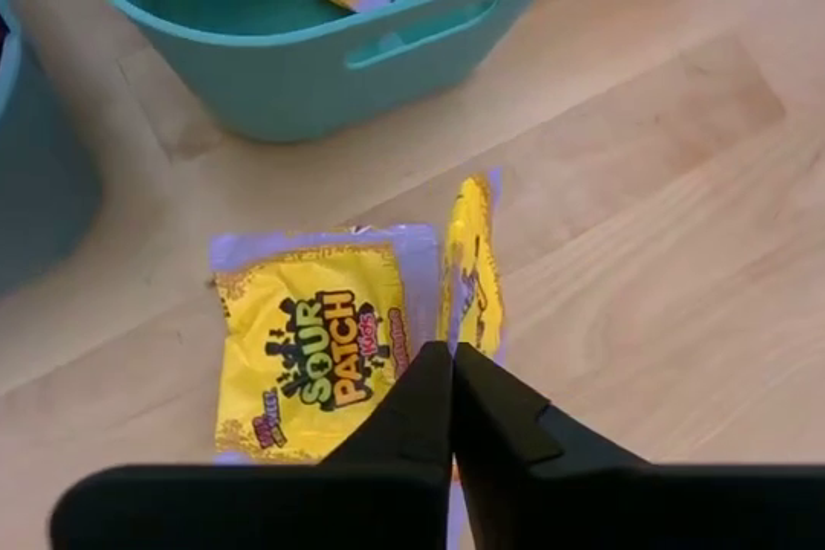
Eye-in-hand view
**If you want to line up with the yellow candy packet at column 329, row 295, is it a left or a right move?**
left

**Estimate how far from the lens the yellow candy packet at column 329, row 295 is. Give it in mm.**
~167 millimeters

